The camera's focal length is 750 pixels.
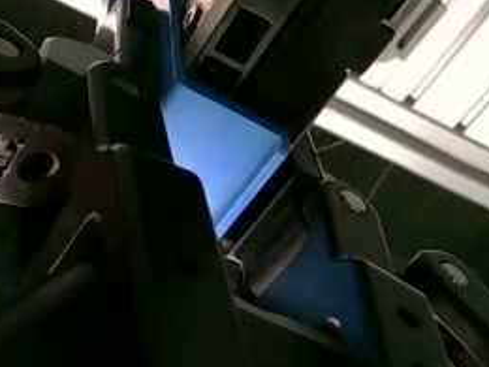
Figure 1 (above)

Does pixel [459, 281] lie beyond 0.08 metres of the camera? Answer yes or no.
Yes
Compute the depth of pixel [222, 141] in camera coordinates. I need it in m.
It's roughly 0.128 metres from the lens.
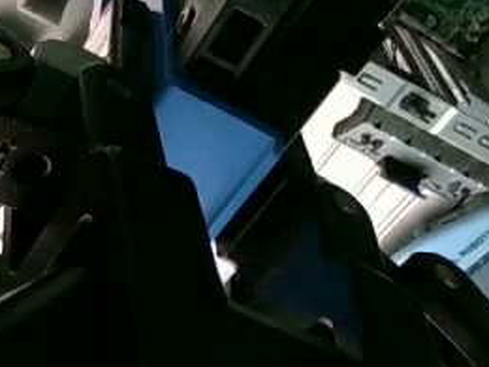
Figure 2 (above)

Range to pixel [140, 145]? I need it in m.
It's about 0.105 metres away.
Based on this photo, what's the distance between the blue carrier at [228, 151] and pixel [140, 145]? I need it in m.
Straight line: 0.031 metres.
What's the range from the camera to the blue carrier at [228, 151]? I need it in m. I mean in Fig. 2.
The depth is 0.134 metres.
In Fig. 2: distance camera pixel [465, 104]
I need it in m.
I'd say 0.412 metres.
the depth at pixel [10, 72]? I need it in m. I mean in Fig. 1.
Approximately 0.101 metres.
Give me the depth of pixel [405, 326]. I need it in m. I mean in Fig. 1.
Estimated at 0.100 metres.
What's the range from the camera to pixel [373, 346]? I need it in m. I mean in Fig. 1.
The camera is 0.095 metres from pixel [373, 346].
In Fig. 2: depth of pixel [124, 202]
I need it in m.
That's 0.088 metres.
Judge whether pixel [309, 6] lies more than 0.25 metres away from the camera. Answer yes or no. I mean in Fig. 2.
No
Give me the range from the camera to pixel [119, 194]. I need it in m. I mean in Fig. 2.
It's 0.089 metres away.
